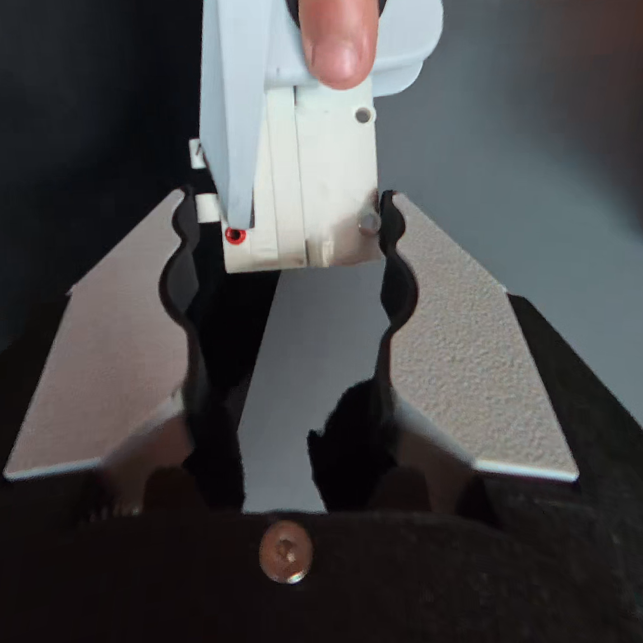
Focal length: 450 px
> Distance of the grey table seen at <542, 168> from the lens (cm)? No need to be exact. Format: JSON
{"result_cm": 20}
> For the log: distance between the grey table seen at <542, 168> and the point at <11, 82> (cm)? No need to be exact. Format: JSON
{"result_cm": 24}
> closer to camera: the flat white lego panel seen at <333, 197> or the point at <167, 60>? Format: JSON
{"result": "flat white lego panel seen at <333, 197>"}
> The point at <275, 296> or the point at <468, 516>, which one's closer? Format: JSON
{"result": "point at <468, 516>"}
